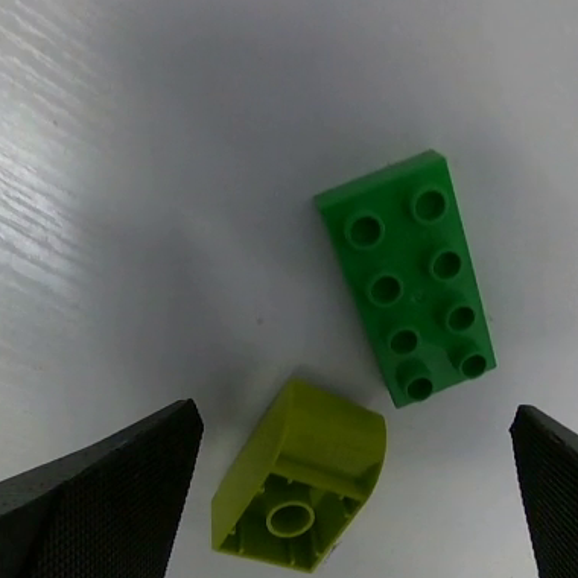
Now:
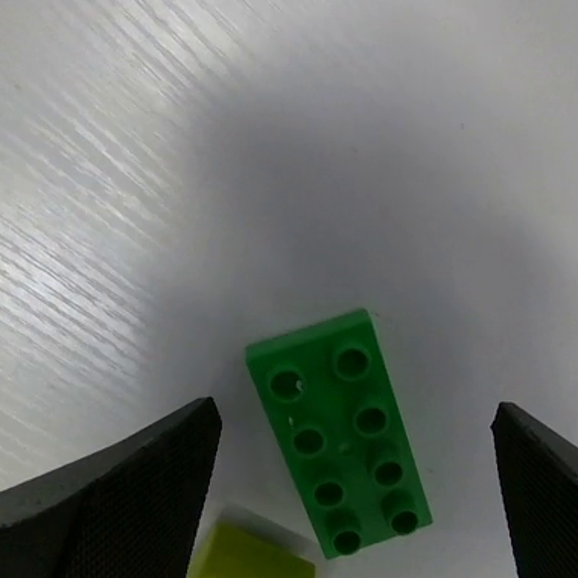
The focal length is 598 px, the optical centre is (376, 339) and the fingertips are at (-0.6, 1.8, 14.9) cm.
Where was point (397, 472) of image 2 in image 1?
[470, 316]
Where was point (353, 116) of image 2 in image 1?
out of view
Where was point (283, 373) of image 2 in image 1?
[363, 218]
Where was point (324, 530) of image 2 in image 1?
[395, 381]
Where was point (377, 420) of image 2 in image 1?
[453, 265]
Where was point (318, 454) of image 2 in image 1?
[395, 301]
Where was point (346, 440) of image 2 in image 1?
[422, 286]
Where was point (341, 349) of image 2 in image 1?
[420, 191]
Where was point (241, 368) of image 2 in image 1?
[311, 217]
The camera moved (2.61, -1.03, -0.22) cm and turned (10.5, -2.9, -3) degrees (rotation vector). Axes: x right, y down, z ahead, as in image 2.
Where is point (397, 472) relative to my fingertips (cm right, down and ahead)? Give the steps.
In image 1: (470, 316)
Lens distortion: small
Without the rotation = (470, 316) rotated by (-10.5, 2.9, 3) degrees = (501, 432)
Parallax in x = 501 - 397 = 104 px
Pixels from centre = 501 - 376 = 125 px
Depth = (focal length · move right - pixels from centre · move ahead) / parallax = (598 · 2.61 - 125 · (-0.22)) / 104 = (1560.78 - (-27.5)) / 104 = 1588.28 / 104 = 15.3 cm
Right of the camera = (x - centre x) · depth / focal length = (397 - 376) · 15.3 / 598 = 0.5 cm
Down from the camera = (y - centre y) · depth / focal length = (472 - 339) · 15.3 / 598 = 3.4 cm
Offset = (right, down, depth) - fingertips = (0.5, 3.4, 15.3) - (-0.6, 1.8, 14.9) = (1.1, 1.6, 0.4) cm
Between the fingers? maybe
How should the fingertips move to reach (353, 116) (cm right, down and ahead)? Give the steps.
In image 1: out of view, so can't triangulate
Depth ≈ 13.2 cm
Right of the camera = (x - centre x) · depth / focal length = (353 - 376) · 13.2 / 598 = -0.5 cm
Down from the camera = (y - centre y) · depth / focal length = (116 - 339) · 13.2 / 598 = -4.9 cm
Offset = (right, down, depth) - fingertips = (-0.5, -4.9, 13.2) - (-0.6, 1.8, 14.9) = (0.1, -6.7, -1.7) cm
Between the fingers? no
